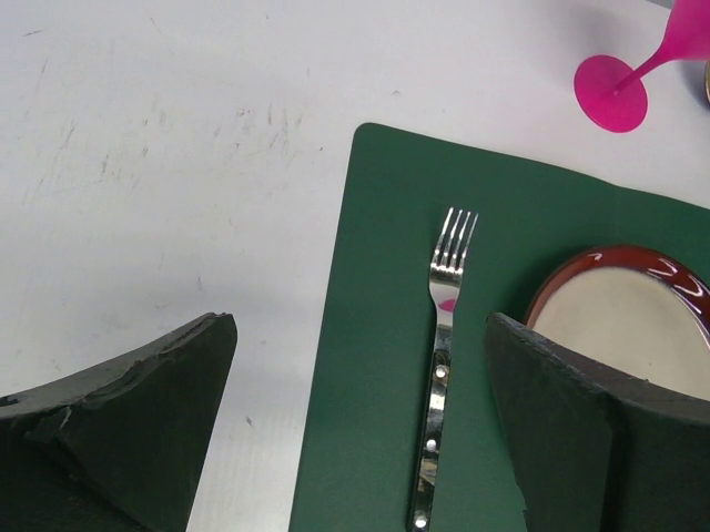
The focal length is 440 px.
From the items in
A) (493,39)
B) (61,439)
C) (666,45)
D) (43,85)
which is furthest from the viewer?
(493,39)

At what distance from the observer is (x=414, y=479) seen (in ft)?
0.907

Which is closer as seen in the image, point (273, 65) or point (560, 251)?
point (273, 65)

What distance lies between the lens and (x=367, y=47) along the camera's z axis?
1.096 ft

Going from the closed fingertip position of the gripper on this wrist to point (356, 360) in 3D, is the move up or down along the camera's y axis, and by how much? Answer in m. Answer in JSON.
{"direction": "down", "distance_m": 0.041}

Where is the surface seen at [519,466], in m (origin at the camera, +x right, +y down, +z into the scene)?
(0.044, 0.052, 0.115)

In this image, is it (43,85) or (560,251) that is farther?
(560,251)

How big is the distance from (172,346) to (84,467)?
0.127 feet

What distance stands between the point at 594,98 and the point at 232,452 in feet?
1.304

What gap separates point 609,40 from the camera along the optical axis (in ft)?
1.285

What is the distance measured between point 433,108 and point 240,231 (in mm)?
176

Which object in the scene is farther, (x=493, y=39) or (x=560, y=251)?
(x=493, y=39)

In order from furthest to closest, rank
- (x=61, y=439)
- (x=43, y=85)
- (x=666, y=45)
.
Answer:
1. (x=666, y=45)
2. (x=43, y=85)
3. (x=61, y=439)

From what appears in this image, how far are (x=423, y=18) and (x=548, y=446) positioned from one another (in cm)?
35.3

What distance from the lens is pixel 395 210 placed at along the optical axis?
1.021 ft

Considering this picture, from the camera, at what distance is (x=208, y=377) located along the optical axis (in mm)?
126

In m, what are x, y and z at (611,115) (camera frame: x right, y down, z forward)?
(0.223, -0.134, 0.373)

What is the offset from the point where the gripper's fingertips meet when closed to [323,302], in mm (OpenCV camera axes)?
(-21, 3, 138)

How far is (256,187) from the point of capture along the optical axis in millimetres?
293

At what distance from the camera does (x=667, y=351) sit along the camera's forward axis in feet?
1.072

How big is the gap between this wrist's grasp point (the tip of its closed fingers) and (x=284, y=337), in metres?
0.138

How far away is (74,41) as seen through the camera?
0.286 m

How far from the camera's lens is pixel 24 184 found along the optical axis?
26.2 centimetres

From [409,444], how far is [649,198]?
0.943 feet

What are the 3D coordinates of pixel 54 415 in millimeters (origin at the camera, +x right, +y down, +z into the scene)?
(-45, 22, 64)

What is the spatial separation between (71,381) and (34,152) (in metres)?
0.250

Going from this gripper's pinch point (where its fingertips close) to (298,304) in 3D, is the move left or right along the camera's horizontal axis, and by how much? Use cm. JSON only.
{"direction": "left", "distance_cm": 3.7}
